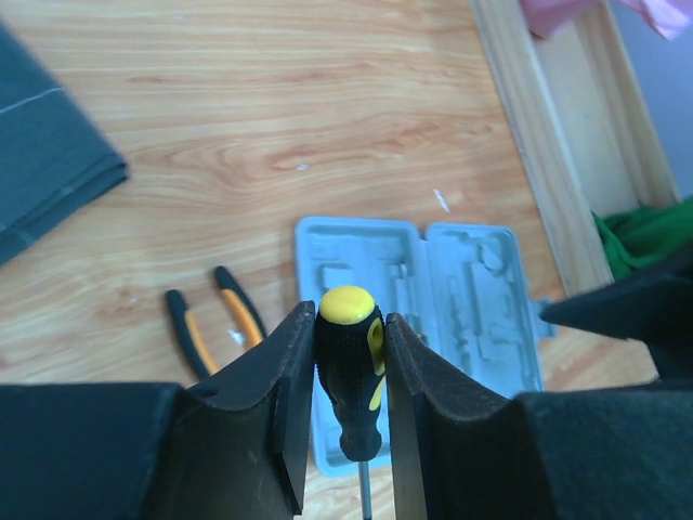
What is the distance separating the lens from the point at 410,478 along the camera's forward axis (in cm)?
6.6

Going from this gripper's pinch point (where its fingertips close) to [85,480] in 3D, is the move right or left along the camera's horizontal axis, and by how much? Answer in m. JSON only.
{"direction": "left", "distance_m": 0.018}

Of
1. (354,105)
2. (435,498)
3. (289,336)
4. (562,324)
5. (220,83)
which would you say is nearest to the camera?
(435,498)

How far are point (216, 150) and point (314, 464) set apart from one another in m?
0.262

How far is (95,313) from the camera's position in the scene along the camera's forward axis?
0.282m

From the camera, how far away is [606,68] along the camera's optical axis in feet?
2.036

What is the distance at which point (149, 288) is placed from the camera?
0.301 metres

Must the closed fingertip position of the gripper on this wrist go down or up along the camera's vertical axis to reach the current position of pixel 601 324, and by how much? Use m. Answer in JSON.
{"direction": "down", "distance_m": 0.022}

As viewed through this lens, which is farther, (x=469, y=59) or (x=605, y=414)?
(x=469, y=59)

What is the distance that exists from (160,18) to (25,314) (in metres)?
0.256

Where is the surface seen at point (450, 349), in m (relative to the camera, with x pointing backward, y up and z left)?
(-0.401, -0.081, -0.093)

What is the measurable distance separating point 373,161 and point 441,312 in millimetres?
161

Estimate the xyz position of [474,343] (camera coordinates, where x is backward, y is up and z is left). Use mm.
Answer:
(-403, -76, -116)

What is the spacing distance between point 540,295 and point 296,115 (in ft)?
1.100

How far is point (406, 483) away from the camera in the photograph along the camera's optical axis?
0.071 m

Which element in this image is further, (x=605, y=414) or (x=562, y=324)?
(x=562, y=324)

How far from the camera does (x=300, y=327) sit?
117mm

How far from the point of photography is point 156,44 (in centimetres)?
34.3

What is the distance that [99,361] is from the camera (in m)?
0.277

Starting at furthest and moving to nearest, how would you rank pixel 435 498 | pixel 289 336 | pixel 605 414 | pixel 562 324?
1. pixel 562 324
2. pixel 289 336
3. pixel 435 498
4. pixel 605 414

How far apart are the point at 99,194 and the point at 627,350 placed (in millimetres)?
609

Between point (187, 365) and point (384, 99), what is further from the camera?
point (384, 99)

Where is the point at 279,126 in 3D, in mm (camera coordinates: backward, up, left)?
(-380, 124, 66)

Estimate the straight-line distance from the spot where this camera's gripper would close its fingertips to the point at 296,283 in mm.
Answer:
209

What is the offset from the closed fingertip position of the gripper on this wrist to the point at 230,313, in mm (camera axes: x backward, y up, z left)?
(-174, -20, 93)

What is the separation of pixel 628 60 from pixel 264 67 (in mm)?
547

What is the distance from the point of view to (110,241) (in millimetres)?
296
